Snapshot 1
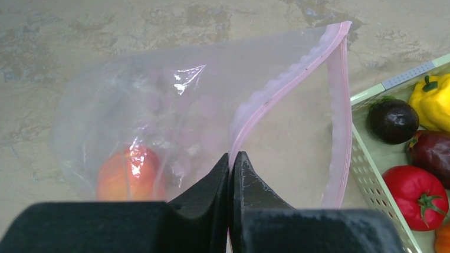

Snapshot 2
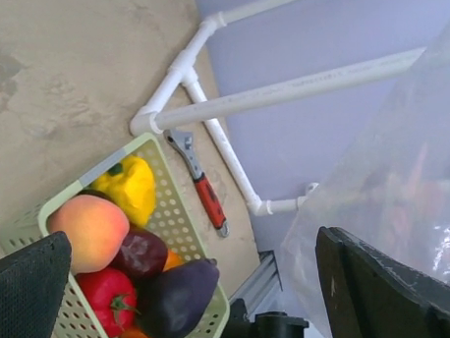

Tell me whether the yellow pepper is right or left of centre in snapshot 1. right
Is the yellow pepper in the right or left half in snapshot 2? left
